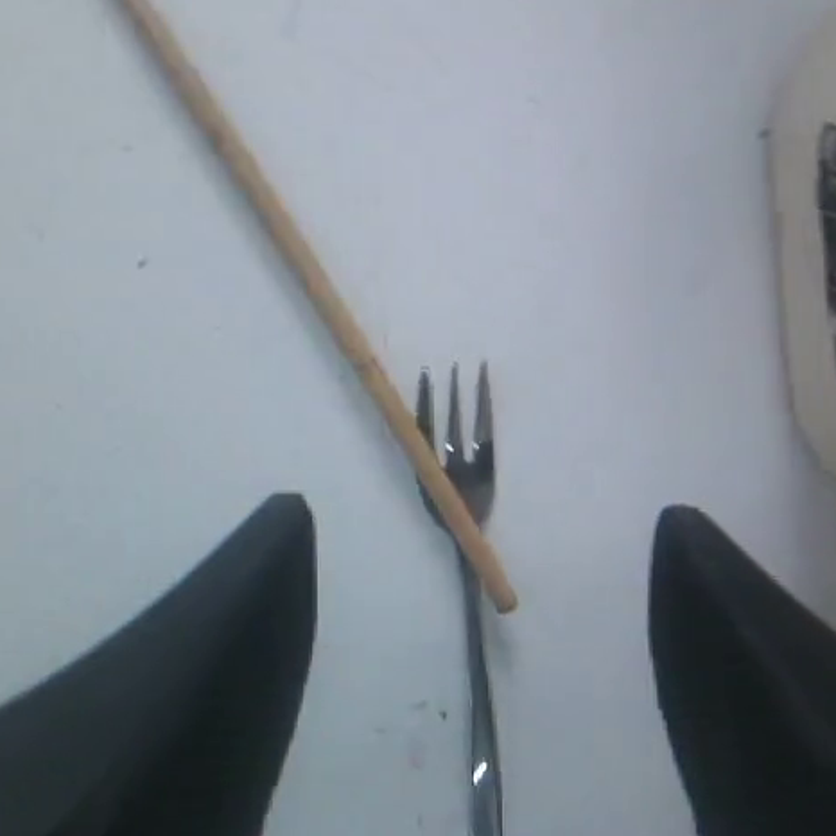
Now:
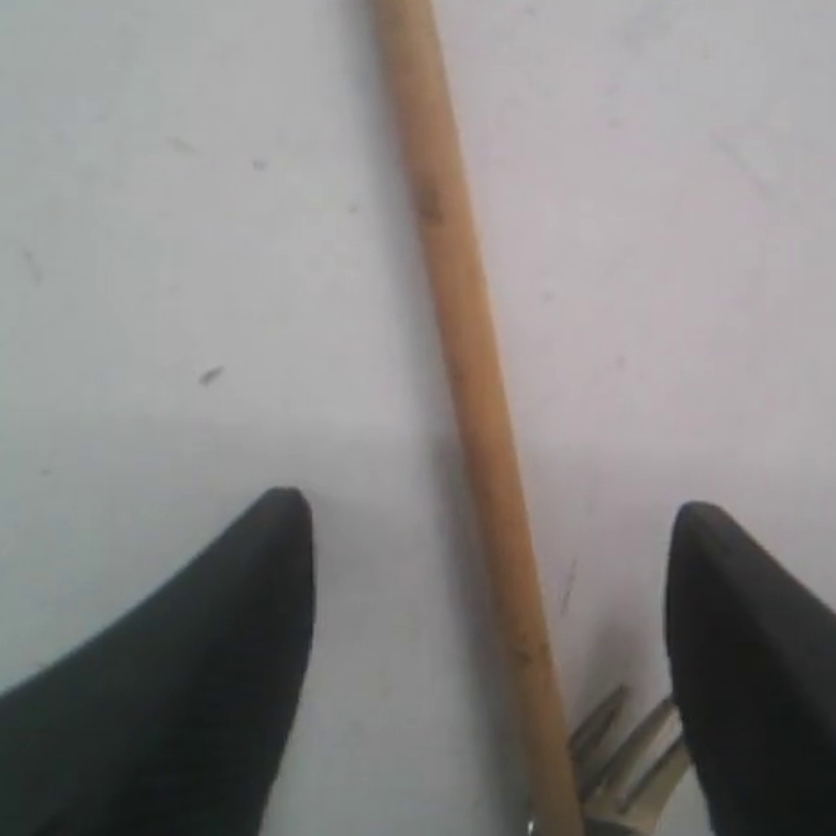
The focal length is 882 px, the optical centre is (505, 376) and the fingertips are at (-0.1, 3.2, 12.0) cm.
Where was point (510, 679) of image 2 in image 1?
[363, 387]
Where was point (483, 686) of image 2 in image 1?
[363, 422]
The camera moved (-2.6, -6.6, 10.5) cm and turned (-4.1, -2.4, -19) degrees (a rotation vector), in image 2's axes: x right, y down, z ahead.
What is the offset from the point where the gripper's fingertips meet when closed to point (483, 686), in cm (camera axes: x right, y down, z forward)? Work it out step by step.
Same point in image 1: (363, 422)
Lens distortion: small
Without the rotation = (363, 422) rotated by (4.1, 2.4, 19) degrees = (403, 317)
Disparity in y = 317 - 686 = -369 px
Pixels from centre = 317 - 376 = -59 px
Depth = (focal length × move down - pixels from centre × move ahead) / disparity = (882 × (-6.6) - (-59) × 10.5) / (-369) = (-5821.2 - (-619.5)) / (-369) = -5201.7 / (-369) = 14.1 cm
Right of the camera = (x - centre x) × depth / focal length = (483 - 505) × 14.1 / 882 = -0.4 cm
Down from the camera = (y - centre y) × depth / focal length = (686 - 376) × 14.1 / 882 = 5.0 cm
From the fingertips = (right, down, depth) - fingertips = (-0.4, 5.0, 14.1) - (-0.1, 3.2, 12.0) = (-0.3, 1.8, 2.1) cm
Is that point where the fingertips would close? no
